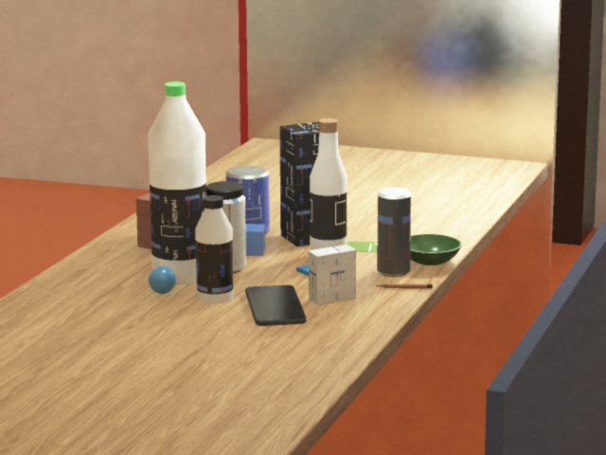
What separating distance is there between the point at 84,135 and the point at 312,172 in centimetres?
383.8

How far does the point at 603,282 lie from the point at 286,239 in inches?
28.52

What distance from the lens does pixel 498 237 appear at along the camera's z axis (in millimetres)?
3533

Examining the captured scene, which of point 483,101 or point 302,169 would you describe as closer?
point 302,169

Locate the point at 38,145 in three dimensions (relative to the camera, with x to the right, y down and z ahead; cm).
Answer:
(-99.5, -30.8, 665.8)

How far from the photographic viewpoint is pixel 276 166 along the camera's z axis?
344.3 centimetres

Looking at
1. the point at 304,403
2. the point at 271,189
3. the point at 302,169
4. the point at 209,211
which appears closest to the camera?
the point at 304,403

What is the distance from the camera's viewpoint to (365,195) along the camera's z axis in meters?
3.25

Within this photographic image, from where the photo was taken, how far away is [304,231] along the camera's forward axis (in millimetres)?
2952

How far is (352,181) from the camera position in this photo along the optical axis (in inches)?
131.38

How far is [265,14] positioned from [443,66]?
1.254 ft

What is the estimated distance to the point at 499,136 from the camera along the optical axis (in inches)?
136.72

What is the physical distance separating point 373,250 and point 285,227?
0.16 meters

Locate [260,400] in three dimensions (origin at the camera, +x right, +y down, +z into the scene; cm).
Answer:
(-5.5, 22.7, 232.9)

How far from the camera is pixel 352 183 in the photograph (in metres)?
3.33

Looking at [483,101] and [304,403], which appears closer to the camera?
[304,403]

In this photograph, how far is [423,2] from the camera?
3.45m
